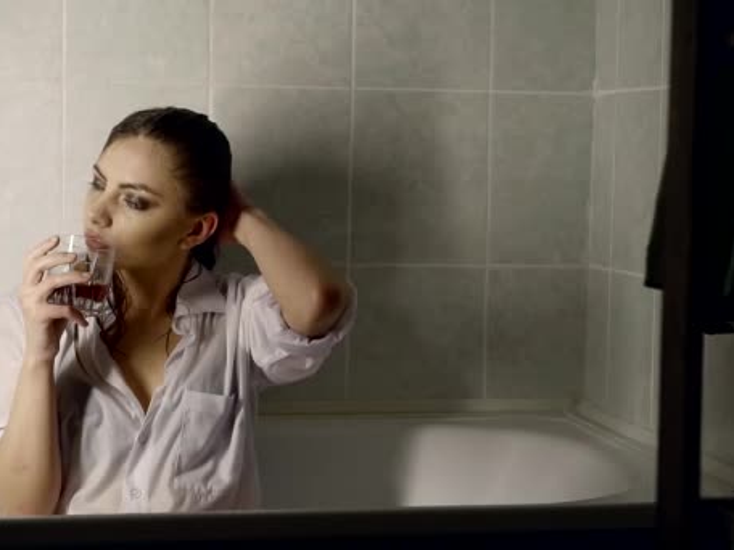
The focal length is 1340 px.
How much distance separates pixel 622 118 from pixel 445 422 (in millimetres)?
600

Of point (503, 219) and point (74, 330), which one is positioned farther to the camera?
point (503, 219)

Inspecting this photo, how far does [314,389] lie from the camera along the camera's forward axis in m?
2.35

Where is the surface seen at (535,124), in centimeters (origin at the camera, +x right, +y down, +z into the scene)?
(30, -27, 237)

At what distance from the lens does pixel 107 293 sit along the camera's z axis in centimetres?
176

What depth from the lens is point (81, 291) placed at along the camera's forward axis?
1.75 metres

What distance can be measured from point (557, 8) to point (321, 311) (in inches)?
32.5

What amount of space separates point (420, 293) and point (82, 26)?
731 mm

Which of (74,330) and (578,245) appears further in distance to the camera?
(578,245)

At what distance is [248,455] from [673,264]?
3.12 feet

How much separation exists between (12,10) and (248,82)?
1.32ft

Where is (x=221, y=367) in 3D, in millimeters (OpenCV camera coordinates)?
(-209, 133, 1926)

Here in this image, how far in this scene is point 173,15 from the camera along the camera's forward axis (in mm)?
2253

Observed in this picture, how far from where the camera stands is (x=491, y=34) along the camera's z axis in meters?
2.35

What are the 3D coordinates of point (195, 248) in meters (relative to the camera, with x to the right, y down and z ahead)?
(-0.25, -0.04, 2.00)

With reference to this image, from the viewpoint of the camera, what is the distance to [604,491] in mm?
2009

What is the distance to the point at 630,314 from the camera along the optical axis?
2206 millimetres

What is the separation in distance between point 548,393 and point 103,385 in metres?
0.88

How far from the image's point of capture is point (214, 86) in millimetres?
2273

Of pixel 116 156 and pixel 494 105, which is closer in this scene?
pixel 116 156

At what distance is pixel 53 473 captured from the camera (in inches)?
70.1
